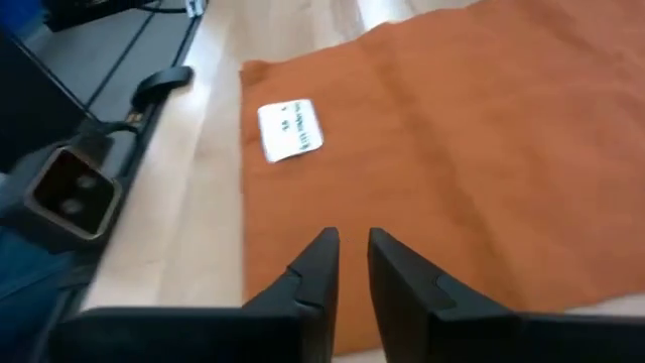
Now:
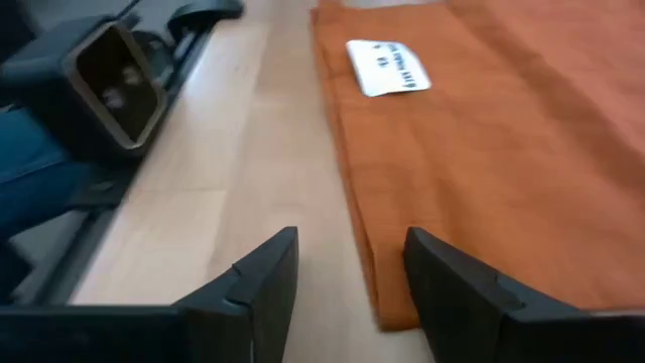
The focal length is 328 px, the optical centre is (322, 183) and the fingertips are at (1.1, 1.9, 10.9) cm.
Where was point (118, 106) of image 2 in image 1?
[76, 210]
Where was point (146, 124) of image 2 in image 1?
[104, 216]
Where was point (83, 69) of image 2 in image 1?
[40, 195]
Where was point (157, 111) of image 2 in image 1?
[114, 200]
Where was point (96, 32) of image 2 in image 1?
[51, 161]
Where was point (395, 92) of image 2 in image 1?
[292, 155]
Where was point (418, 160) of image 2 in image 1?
[304, 222]
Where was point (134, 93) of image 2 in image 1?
[89, 195]
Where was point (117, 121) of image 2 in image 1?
[76, 225]
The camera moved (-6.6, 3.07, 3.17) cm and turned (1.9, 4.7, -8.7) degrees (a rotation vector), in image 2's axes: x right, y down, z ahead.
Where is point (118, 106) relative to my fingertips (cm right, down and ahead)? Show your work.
Same point in image 1: (76, 210)
Lens distortion: small
Without the rotation = (76, 210) rotated by (-1.9, -4.7, 8.7) degrees = (29, 181)
Disparity in x = 29 - 118 = -89 px
Pixels from centre = 29 - 322 = -293 px
Depth = (focal length * move right - pixels from centre * move ahead) / disparity = (328 * (-6.6) - (-293) * 3.17) / (-89) = (-2164.8 - (-928.81)) / (-89) = -1235.99 / (-89) = 13.9 cm
Right of the camera = (x - centre x) * depth / focal length = (118 - 322) * 13.9 / 328 = -8.6 cm
Down from the camera = (y - centre y) * depth / focal length = (106 - 183) * 13.9 / 328 = -3.3 cm
Offset = (right, down, depth) - fingertips = (-8.6, -3.3, 13.9) - (1.1, 1.9, 10.9) = (-9.7, -5.2, 3.0) cm
Between the fingers? no
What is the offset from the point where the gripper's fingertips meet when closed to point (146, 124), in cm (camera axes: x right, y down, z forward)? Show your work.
Same point in image 1: (104, 216)
Lens distortion: small
Without the rotation = (104, 216) rotated by (-1.9, -4.7, 8.7) degrees = (59, 192)
Disparity in x = 59 - 146 = -87 px
Pixels from centre = 59 - 322 = -263 px
Depth = (focal length * move right - pixels from centre * move ahead) / disparity = (328 * (-6.6) - (-263) * 3.17) / (-87) = (-2164.8 - (-833.71)) / (-87) = -1331.09 / (-87) = 15.3 cm
Right of the camera = (x - centre x) * depth / focal length = (146 - 322) * 15.3 / 328 = -8.2 cm
Down from the camera = (y - centre y) * depth / focal length = (124 - 183) * 15.3 / 328 = -2.8 cm
Offset = (right, down, depth) - fingertips = (-8.2, -2.8, 15.3) - (1.1, 1.9, 10.9) = (-9.3, -4.7, 4.4) cm
Between the fingers? no
